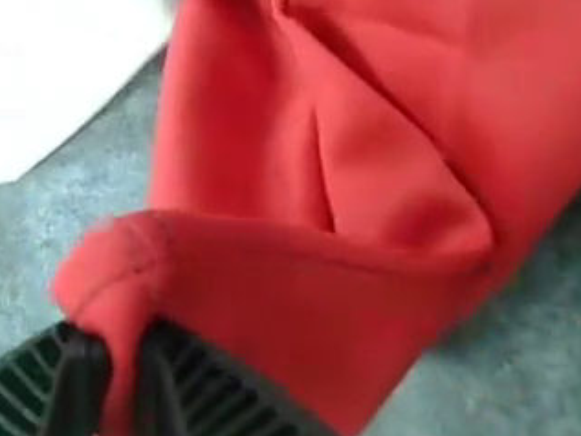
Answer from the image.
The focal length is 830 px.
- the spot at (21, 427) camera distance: 0.099 metres
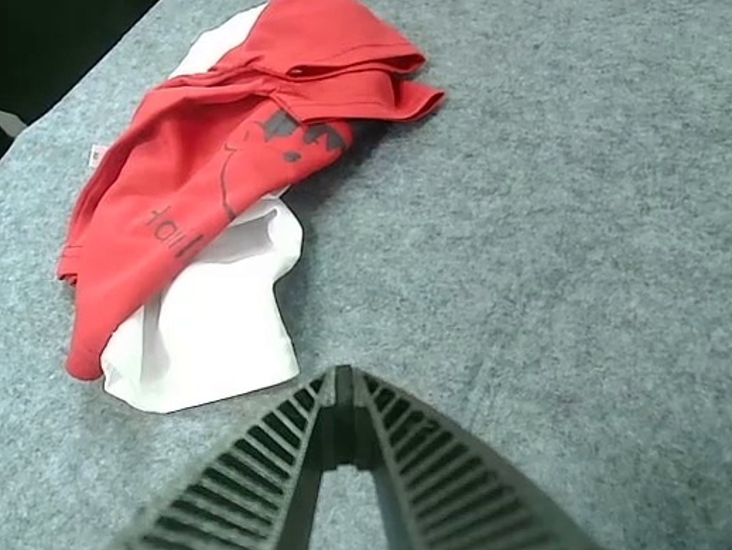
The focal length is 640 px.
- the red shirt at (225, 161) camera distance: 0.360 metres
